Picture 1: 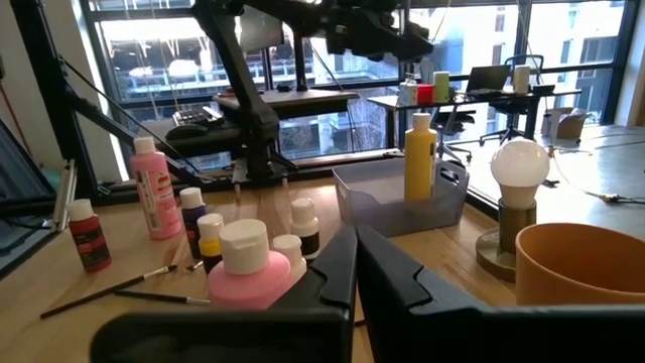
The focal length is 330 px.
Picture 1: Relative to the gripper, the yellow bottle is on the right.
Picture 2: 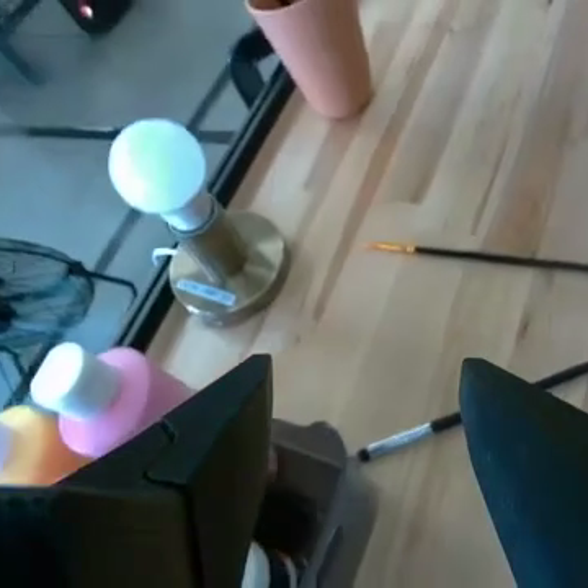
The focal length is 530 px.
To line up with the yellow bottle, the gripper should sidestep left.
